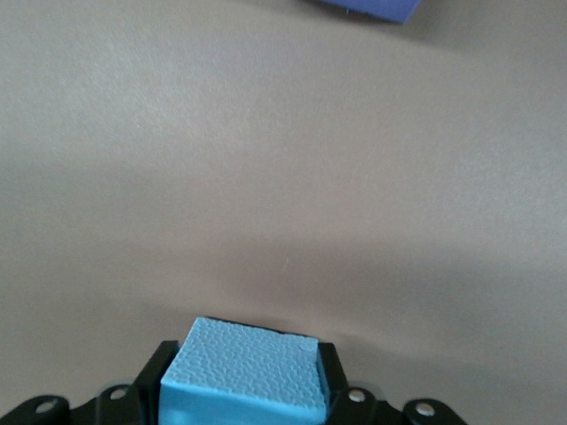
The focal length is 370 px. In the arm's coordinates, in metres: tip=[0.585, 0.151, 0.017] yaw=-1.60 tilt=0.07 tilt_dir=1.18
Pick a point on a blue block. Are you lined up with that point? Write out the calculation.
Blue block: pixel (240, 388)
Where the gripper would land: (249, 360)
Gap right in the image ≈ 0.002 m
Gap up in the image ≈ 0.007 m, ignoring height (the point only appears below the landing spot because of the viewpoint)
Image right, in the arm's axes = (cos(yaw), sin(yaw)) = (cos(-1.60), sin(-1.60)) = (-0.029, -1.000)
Image up, in the arm's axes = (-sin(yaw), cos(yaw)) = (1.000, -0.029)
Move = gap right × image right + gap up × image up = 0.002 × (-0.029, -1.000) + 0.007 × (1.000, -0.029) = (0.007, -0.002) m
Goal = tip + move = (0.585, 0.151) + (0.007, -0.002) = (0.592, 0.149) m
Length of the move = √(0.007² + (-0.002)²) = 0.007 m
Lined up (within 0.02 m)? 0.007 < 0.02, so yes
